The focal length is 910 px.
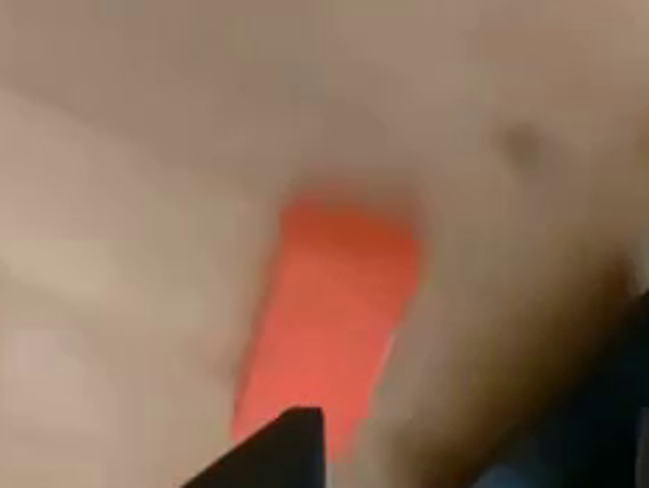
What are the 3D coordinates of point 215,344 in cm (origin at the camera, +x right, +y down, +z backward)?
(-2.5, 2.4, -21.3)

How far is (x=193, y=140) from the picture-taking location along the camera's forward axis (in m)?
0.18

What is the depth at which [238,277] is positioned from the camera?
20.1 cm

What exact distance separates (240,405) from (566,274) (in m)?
0.08

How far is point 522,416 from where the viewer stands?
216 mm

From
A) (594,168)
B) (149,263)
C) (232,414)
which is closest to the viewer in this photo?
(594,168)

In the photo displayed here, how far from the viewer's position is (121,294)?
206 mm

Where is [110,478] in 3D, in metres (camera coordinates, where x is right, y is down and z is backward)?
(-0.057, 0.063, -0.243)

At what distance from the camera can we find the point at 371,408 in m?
0.22

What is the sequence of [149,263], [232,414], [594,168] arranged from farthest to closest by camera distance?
[232,414] > [149,263] > [594,168]

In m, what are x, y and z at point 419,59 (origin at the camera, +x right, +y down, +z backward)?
(0.018, -0.034, -0.170)

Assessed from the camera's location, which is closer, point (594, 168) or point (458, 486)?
point (594, 168)

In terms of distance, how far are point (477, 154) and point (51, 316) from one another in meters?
0.10

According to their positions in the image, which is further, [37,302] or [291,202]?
[37,302]

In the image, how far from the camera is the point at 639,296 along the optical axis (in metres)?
0.19

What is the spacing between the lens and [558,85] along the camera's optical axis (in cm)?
17.1

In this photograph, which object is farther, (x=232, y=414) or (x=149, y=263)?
(x=232, y=414)

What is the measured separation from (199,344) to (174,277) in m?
0.02

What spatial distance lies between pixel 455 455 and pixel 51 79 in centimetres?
12.9

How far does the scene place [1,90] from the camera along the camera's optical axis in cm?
18.0

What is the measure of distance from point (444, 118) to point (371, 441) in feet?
0.29

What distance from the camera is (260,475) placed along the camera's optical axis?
3.20 inches

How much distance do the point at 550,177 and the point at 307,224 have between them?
2.00 inches
